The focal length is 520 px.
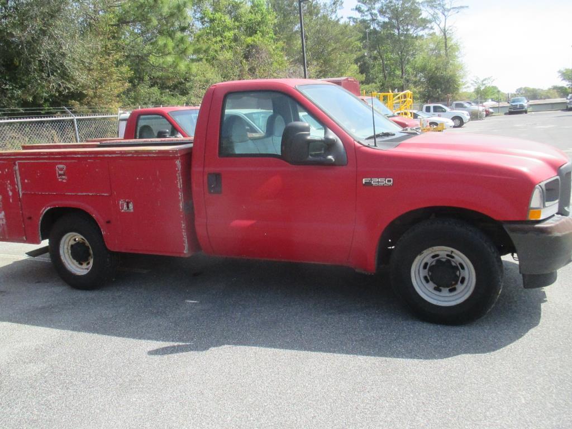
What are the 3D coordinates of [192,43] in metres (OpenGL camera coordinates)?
(-4.94, 9.05, -27.38)

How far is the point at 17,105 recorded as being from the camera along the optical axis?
19391 millimetres

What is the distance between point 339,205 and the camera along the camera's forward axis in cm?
427

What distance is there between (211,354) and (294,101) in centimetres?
221

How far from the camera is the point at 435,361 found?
363 centimetres

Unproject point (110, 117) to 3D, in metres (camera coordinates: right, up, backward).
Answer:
(-5.98, 3.30, -17.64)

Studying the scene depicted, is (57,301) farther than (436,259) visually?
Yes

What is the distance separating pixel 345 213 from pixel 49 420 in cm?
257

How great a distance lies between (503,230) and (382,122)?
1619 millimetres

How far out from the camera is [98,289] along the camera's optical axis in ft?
18.3

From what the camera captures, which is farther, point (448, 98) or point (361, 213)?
point (448, 98)

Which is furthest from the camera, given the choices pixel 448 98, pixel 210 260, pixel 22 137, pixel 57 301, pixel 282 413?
pixel 448 98

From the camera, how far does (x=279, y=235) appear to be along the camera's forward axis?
14.9 feet

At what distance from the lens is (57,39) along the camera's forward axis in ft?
61.8

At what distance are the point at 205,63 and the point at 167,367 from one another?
29177 millimetres

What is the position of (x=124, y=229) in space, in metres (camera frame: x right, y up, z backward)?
(-1.61, -0.15, -5.16)

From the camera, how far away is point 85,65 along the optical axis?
20.7m

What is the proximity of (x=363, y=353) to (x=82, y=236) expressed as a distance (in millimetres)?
3260

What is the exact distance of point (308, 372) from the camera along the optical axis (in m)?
3.59

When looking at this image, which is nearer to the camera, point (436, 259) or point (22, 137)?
point (436, 259)

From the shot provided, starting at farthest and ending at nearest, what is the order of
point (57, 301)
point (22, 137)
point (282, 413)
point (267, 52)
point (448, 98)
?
point (448, 98), point (267, 52), point (22, 137), point (57, 301), point (282, 413)

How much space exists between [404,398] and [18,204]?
4.55 meters

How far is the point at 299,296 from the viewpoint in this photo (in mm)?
5004
